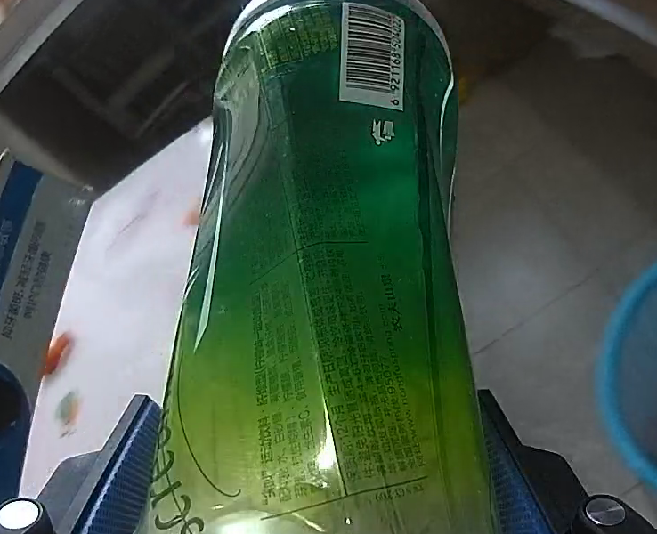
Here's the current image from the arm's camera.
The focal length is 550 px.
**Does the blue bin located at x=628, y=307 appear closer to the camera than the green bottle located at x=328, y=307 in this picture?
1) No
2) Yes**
1)

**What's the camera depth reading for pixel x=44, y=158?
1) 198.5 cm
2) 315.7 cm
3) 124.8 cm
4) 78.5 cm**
3)

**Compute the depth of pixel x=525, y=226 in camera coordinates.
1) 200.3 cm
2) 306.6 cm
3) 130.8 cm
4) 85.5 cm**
4)

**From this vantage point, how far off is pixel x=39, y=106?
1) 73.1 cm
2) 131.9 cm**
2)

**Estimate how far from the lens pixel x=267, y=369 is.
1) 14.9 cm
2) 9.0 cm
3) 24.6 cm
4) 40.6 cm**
2)

